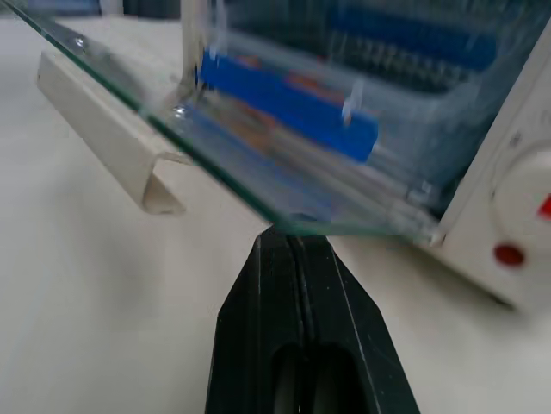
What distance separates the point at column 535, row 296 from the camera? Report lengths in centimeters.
It's about 17.0 cm away.
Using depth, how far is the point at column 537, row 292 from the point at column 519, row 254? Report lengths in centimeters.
Roughly 2.6 cm in a straight line.
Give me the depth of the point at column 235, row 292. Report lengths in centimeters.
Somewhere near 6.7 cm.
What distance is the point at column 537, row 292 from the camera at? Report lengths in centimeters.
It's 16.9 cm away.
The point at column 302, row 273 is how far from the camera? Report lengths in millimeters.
It's about 67 mm away.
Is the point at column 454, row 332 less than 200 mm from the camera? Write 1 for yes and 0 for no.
1
